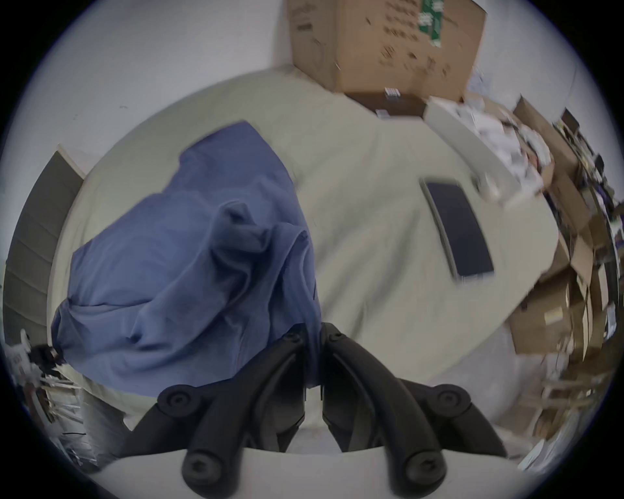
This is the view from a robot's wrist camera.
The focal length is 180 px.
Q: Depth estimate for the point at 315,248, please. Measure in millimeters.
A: I'd say 193 millimeters.
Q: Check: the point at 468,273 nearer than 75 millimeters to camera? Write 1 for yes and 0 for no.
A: 0
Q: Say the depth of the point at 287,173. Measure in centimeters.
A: It's 23.2 centimeters away.
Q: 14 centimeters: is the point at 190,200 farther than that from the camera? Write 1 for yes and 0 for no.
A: 1
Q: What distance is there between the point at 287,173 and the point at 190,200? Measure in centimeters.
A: Straight line: 14.0 centimeters.
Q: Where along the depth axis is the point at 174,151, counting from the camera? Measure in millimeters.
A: Roughly 307 millimeters from the viewpoint.
